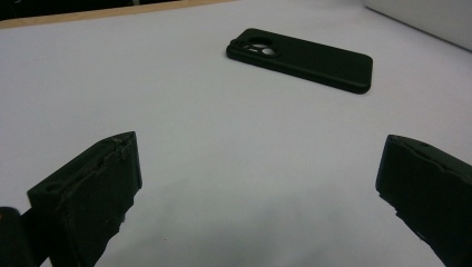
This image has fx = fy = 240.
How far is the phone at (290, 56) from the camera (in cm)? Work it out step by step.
Actual span ≈ 16.3 cm
Edge pixels: (230, 41), (371, 76)
Span in the image = √((371 − 230)² + (76 − 41)²) = 145 px
Distance = focal length × actual span / span in the image = 240 × 16.3 / 145 = 27.0 cm
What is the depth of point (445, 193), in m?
0.065
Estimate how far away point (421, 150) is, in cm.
7.3
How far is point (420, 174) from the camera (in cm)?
7.2
